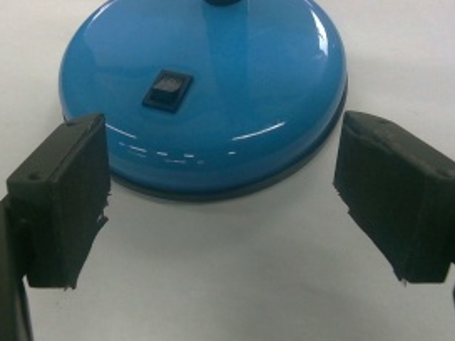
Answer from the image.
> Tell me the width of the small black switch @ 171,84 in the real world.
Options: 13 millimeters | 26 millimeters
13 millimeters
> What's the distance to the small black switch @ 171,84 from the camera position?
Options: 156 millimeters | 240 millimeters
156 millimeters
